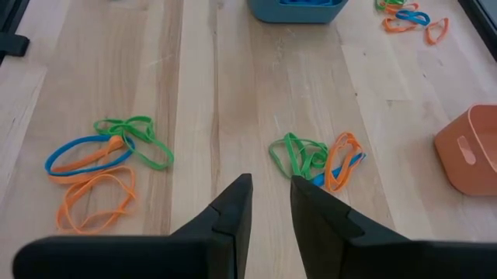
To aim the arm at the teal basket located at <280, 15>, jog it 3.3 centimeters right and 9.6 centimeters up.
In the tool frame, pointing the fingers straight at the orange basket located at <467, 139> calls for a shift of 23.3 centimeters right and 4.1 centimeters down.
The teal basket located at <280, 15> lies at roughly 35.6 centimeters from the camera.
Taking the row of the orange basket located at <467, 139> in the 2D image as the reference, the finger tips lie below it.
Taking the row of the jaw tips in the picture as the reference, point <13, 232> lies below it.
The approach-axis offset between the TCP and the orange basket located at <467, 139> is 16.7 centimeters.
